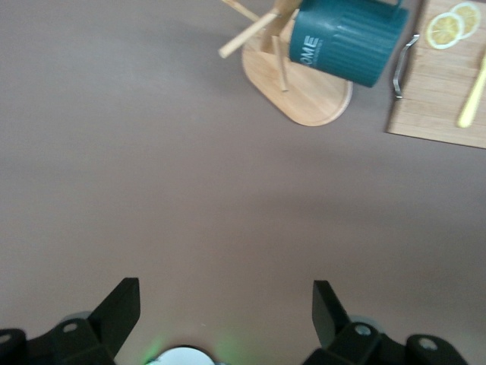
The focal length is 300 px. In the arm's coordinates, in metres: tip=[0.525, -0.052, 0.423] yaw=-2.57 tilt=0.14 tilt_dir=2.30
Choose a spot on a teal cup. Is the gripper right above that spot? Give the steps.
Teal cup: at (345, 38)
Spot straight below the gripper: (235, 169)
Offset right in the picture ≈ 0.114 m
Offset up in the picture ≈ 0.170 m
Picture right, in the arm's axes = (cos(yaw), sin(yaw)) = (cos(-2.57), sin(-2.57)) = (-0.841, -0.541)
Picture up, in the arm's axes = (-sin(yaw), cos(yaw)) = (0.541, -0.841)
Move = offset right × picture right + offset up × picture up = 0.114 × (-0.841, -0.541) + 0.170 × (0.541, -0.841) = (-0.004, -0.205) m
New position = tip + move = (0.525, -0.052) + (-0.004, -0.205) = (0.521, -0.257) m
Distance to move = √((-0.004)² + (-0.205)²) = 0.205 m
Lined up (within 0.02 m)? 0.205 ≥ 0.02, so no
